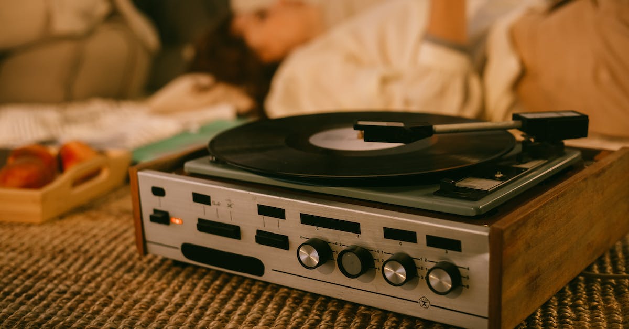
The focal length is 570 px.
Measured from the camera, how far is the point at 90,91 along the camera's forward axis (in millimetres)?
2010

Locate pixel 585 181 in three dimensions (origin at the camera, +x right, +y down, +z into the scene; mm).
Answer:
(311, 20, 654)

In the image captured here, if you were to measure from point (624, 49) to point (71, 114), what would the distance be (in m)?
1.46

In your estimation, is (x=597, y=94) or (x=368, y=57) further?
(x=368, y=57)

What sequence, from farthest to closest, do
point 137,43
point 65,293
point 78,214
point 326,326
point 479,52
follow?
point 137,43 → point 479,52 → point 78,214 → point 65,293 → point 326,326

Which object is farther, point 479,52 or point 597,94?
point 479,52

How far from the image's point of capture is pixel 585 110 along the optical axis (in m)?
1.10

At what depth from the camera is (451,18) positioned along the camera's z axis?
1.27 meters

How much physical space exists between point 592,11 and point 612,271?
1.94 feet

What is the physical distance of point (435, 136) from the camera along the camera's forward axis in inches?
29.6

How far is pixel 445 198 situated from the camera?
580 mm

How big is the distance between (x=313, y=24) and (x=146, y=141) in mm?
691

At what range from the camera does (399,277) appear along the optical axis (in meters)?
0.58

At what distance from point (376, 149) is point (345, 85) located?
0.75 metres

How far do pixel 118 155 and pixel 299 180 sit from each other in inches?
28.0

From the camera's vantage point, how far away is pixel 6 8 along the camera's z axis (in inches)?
71.5

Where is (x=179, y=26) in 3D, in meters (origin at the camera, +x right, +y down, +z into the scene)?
(-0.50, -0.51, 2.13)

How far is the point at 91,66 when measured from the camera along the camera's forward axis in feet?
6.55

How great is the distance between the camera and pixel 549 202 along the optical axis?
58 centimetres

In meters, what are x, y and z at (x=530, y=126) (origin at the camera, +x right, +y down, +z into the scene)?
(0.26, -0.05, 0.68)

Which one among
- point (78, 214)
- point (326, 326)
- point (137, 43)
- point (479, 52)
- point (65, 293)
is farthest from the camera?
point (137, 43)

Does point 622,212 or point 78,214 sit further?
point 78,214

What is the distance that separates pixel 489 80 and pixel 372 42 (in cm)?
39
